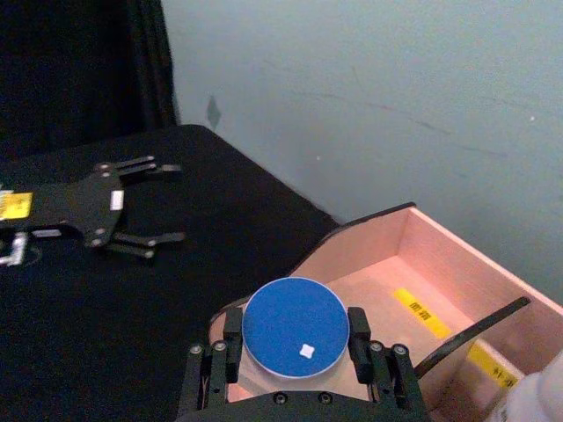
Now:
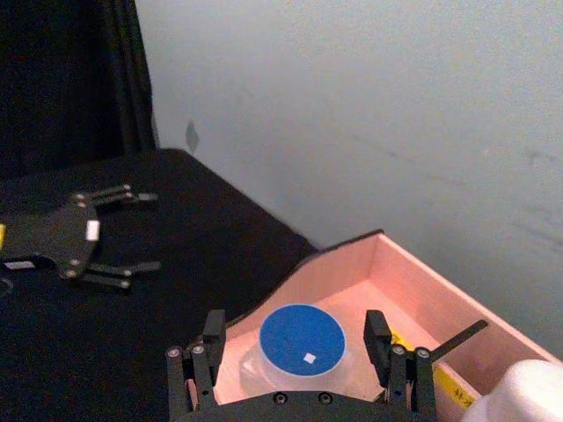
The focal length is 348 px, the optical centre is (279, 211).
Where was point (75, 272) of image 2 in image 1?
[100, 241]
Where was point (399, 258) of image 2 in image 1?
[432, 232]
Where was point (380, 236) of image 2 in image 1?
[411, 210]
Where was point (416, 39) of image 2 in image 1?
out of view
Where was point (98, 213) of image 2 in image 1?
[123, 183]
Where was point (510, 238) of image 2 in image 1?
[554, 214]
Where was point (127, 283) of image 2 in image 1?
[151, 253]
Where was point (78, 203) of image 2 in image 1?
[103, 173]
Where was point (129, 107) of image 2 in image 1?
[151, 82]
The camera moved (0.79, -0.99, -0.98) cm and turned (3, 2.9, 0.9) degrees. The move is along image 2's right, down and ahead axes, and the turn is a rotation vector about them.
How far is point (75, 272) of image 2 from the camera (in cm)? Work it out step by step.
Match in image 1: (100, 241)
Lens distortion: small
Without the rotation = (100, 241) rotated by (-3, -2.9, -0.9) degrees = (77, 264)
Disparity in y = 264 - 272 = -8 px, too small to triangulate
Depth ≈ 27.6 cm
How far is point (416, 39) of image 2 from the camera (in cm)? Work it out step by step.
Match in image 1: out of view, so can't triangulate
Depth ≈ 30.5 cm
